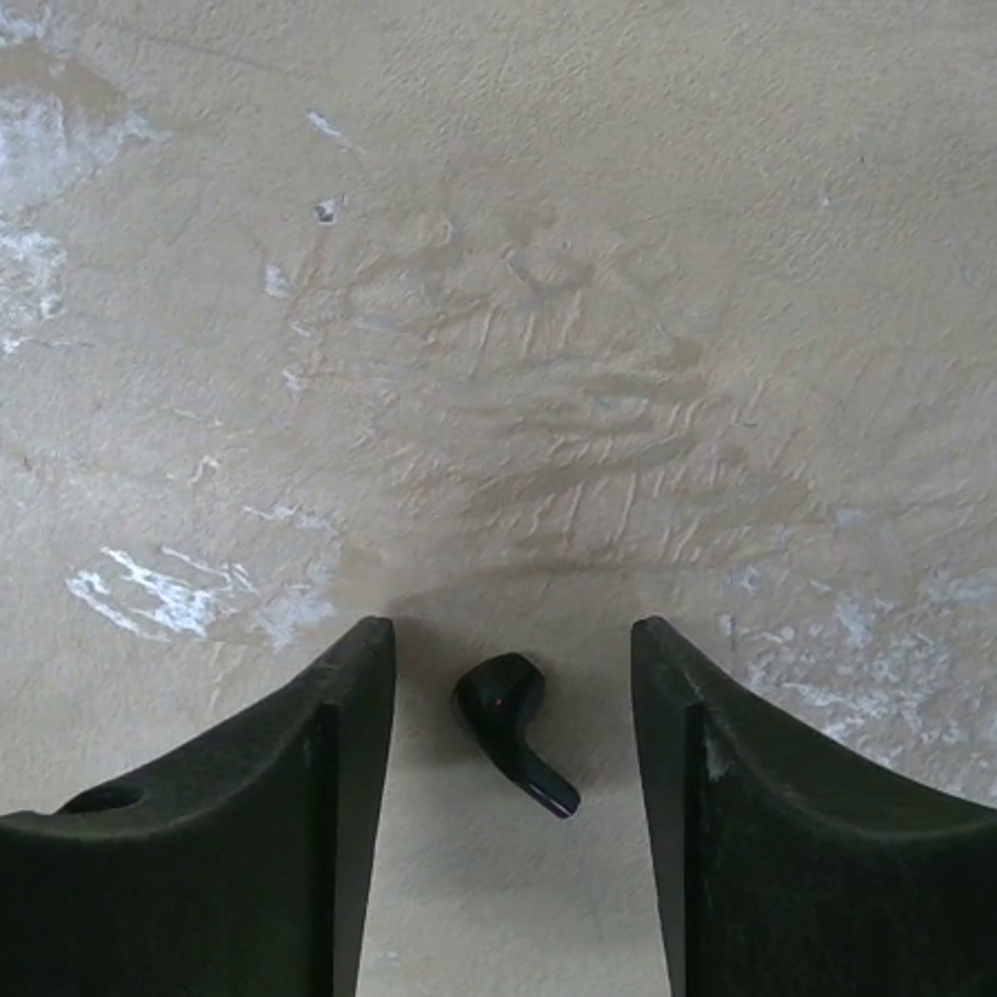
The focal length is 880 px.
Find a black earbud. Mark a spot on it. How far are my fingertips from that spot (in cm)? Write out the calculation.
Where the fingertips would meet: at (514, 637), depth ≈ 15.0 cm
Black earbud: at (511, 722), depth ≈ 15.2 cm
Ahead = object depth - fingertip depth = 15.2 - 15.0 = 0.2 cm
Right of the fingertips ≈ 0.0 cm
Down from the fingertips ≈ 1.5 cm
Straight-line distance = √(ahead² + right² + down²) = √(0.2² + 0.0² + 1.5²) = 1.5 cm
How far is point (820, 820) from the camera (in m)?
0.065
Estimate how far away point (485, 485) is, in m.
0.149
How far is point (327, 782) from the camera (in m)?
0.098
